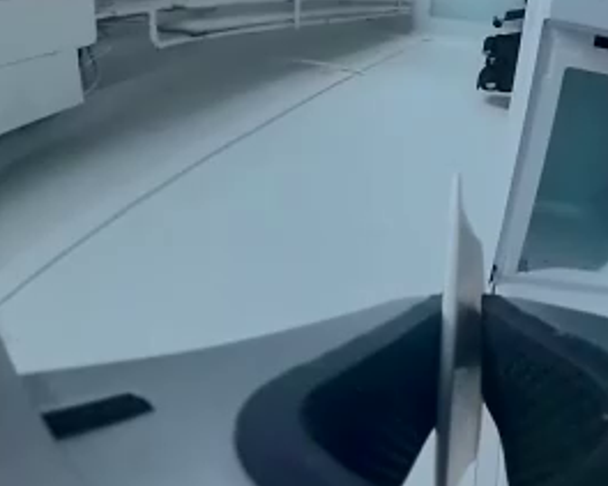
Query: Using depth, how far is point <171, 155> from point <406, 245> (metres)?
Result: Straight line: 1.077 m.
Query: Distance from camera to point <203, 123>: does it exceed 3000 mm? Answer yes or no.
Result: No
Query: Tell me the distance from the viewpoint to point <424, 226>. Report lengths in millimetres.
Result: Point <424, 226> sits about 1040 mm away.
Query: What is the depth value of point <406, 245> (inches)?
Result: Roughly 39.2 in from the viewpoint.
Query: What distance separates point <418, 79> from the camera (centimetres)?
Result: 237.8 cm.
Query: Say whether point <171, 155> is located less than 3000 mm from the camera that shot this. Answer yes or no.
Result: Yes
